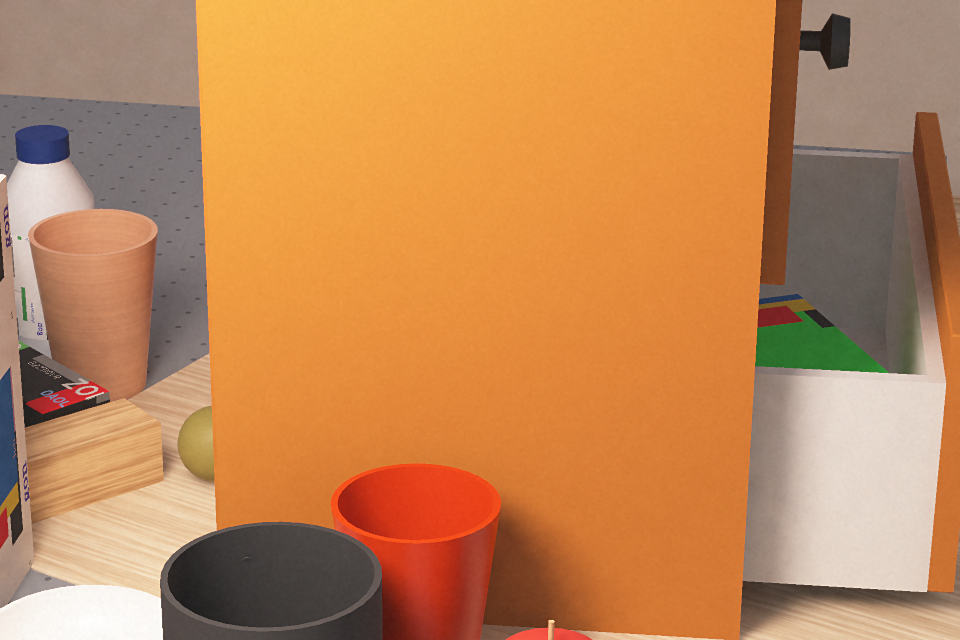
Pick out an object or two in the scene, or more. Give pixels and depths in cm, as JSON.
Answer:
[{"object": "block", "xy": [91, 457], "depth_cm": 126.7}]

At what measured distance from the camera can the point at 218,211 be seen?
3.611 feet

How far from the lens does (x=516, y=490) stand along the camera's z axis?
1140 mm

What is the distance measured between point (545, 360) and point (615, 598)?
0.125 meters

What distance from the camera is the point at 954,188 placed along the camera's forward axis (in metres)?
4.243

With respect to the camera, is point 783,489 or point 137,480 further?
point 137,480

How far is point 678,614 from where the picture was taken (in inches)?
45.54

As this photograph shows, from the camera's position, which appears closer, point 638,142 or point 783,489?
point 638,142

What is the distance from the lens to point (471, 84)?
1.064 metres

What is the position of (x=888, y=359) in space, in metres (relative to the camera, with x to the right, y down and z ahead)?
(0.230, 0.022, 1.399)

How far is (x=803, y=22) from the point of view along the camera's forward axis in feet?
13.528

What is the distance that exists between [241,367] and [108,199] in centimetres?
57.7

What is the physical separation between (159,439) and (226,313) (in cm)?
19.0

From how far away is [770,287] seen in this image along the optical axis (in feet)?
4.715

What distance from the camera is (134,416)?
1.294m

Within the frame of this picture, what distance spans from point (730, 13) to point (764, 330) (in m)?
0.243

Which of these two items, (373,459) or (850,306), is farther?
(850,306)

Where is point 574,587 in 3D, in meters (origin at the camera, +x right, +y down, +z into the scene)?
(0.044, 0.124, 1.157)
